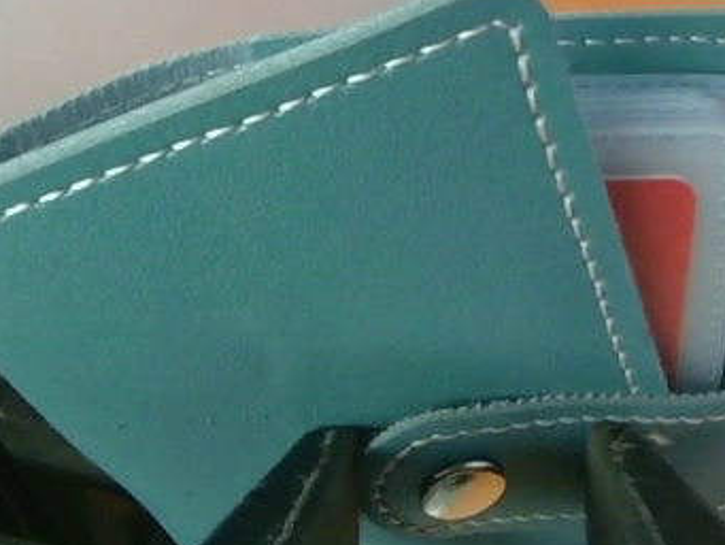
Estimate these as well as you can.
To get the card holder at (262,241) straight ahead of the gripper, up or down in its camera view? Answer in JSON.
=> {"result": "up"}
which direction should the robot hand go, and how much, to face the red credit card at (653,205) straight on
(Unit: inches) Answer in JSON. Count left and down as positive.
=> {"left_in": -0.7, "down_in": -1.3}
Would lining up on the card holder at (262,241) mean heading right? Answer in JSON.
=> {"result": false}
